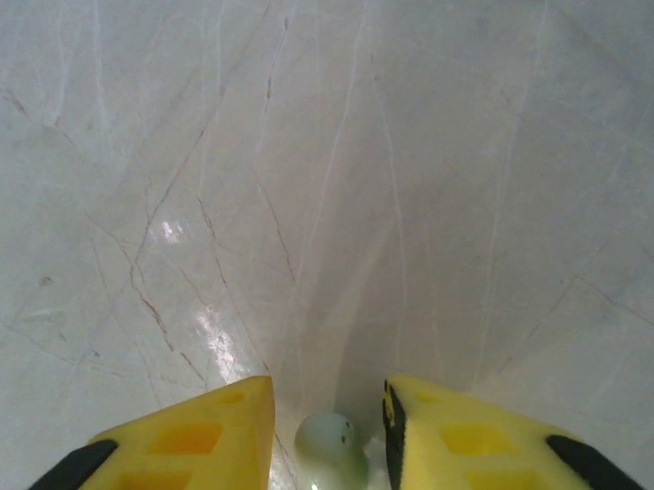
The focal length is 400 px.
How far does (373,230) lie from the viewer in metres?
0.093

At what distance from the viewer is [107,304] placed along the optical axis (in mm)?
109

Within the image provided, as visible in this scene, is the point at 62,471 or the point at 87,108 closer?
the point at 62,471

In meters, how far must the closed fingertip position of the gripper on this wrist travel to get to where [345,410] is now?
0.007

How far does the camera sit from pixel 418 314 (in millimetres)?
91

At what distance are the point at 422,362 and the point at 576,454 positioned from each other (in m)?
0.037

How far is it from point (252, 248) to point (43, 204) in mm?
64

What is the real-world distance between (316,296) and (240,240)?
0.023 meters

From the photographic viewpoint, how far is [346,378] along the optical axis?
95 mm

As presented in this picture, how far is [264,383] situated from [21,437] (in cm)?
8.6

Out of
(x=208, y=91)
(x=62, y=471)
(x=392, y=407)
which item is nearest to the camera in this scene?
(x=62, y=471)

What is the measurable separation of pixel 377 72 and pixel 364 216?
0.108ft

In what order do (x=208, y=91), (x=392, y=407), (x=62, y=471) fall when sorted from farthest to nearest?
(x=208, y=91)
(x=392, y=407)
(x=62, y=471)

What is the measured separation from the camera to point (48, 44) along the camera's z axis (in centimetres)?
11.0

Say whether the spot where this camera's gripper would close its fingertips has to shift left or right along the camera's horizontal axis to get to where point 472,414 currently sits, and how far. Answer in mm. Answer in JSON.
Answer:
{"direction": "right", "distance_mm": 25}

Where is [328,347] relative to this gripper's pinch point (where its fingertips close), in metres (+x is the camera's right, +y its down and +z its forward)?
(0.000, -0.011, 0.003)

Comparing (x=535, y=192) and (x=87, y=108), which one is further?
(x=87, y=108)

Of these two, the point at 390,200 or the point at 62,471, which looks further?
the point at 390,200

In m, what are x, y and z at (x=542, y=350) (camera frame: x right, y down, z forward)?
(0.048, 0.023, 0.086)

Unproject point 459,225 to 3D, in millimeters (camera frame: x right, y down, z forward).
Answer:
(30, -5, 89)

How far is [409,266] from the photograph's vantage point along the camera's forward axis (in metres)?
0.092

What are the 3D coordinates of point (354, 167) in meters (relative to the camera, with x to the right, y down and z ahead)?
(0.007, -0.018, 0.093)

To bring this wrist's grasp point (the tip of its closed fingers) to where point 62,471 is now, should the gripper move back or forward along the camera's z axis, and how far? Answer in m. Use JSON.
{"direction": "back", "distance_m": 0.037}

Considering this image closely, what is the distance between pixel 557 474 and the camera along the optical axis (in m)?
0.054

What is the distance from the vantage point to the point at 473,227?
0.088 metres

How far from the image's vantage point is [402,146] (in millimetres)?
91

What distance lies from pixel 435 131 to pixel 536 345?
0.052 meters
